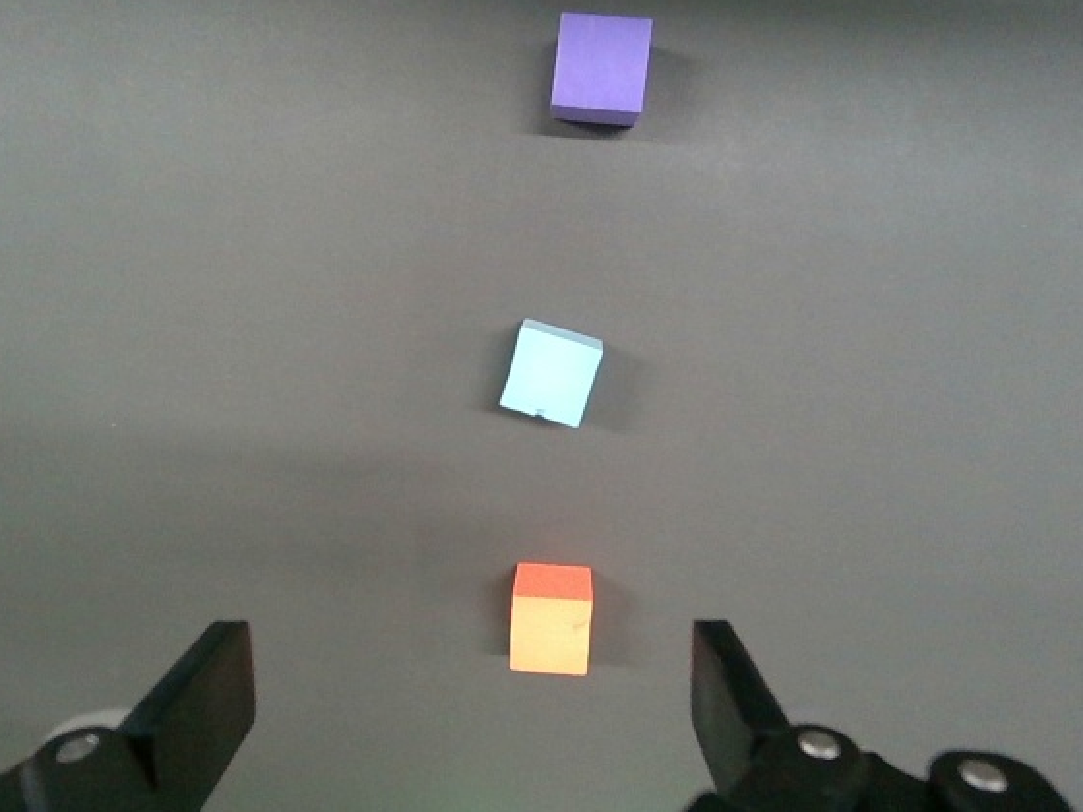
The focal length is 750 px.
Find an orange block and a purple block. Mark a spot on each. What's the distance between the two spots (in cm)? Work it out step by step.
Orange block: pixel (551, 603), depth ≈ 56.8 cm
Purple block: pixel (603, 49), depth ≈ 50.2 cm
Difference in the image plane ≈ 39.3 cm
Depth difference = 56.8 − 50.2 = 6.6 cm
Distance = √(difference in the image plane² + depth difference²) = √(39.3² + 6.6²) = 39.9 cm
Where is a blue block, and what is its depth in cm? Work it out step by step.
Pixel: (555, 361)
Opposite edges: (540, 416), (564, 330)
Apparent size = √((564 − 540)² + (416 − 330)²) = 89 px
Real size ≈ 6.4 cm
Depth = focal length × real size / apparent size = 750 × 6.4 / 89 = 53.9 cm
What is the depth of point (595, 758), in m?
0.654
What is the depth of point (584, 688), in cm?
64.3
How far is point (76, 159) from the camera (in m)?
0.599
